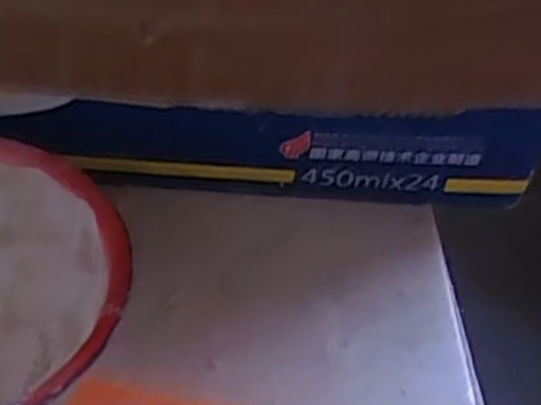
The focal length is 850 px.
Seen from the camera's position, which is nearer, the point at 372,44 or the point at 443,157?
the point at 372,44

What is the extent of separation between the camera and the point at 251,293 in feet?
1.38

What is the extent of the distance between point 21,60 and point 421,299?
0.735ft

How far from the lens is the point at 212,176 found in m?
0.45

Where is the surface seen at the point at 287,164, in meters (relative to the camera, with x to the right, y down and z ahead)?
(0.009, -0.020, 0.447)

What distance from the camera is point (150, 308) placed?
40.5 centimetres

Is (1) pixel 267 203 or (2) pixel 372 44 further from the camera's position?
(1) pixel 267 203

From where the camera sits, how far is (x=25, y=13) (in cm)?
36.0

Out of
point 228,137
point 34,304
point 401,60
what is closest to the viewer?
point 34,304

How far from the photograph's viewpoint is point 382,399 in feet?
1.26

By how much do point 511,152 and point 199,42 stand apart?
0.577 feet

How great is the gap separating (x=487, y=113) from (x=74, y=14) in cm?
20.4

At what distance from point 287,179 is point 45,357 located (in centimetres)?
17.2

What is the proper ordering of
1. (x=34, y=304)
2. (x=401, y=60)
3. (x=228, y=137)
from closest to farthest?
(x=34, y=304) → (x=401, y=60) → (x=228, y=137)

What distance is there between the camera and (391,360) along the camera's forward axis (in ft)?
1.30

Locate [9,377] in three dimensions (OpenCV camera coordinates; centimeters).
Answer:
(-10.5, 7.0, 33.3)

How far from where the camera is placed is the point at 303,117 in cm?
41.8

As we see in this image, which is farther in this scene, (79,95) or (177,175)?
(177,175)

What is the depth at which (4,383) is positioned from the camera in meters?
0.33

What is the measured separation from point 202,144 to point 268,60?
0.228ft

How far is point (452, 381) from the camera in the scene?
393 mm

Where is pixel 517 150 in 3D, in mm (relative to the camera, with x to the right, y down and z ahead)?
(126, -26, 447)

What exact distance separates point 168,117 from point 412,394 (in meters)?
0.17
